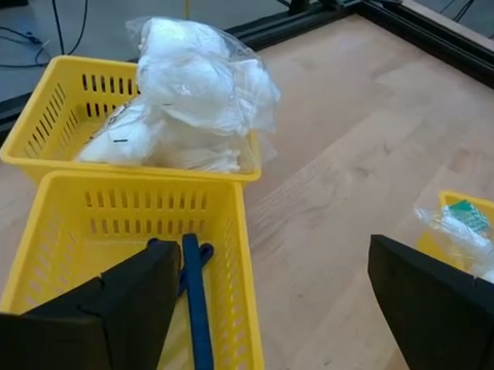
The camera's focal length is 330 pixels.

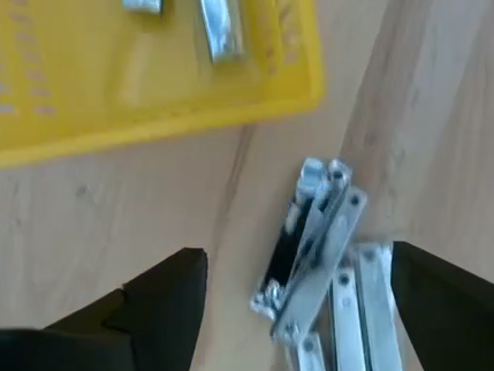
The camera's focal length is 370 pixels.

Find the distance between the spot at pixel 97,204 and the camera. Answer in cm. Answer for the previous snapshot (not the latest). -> 20.3 cm
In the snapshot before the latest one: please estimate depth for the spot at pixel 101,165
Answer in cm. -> 19.0 cm
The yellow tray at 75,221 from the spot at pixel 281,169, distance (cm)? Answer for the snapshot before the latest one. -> 17.0 cm
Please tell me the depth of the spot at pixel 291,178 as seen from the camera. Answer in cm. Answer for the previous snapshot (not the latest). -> 29.5 cm
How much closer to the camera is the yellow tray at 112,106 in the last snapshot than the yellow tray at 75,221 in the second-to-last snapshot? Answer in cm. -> 4.2 cm
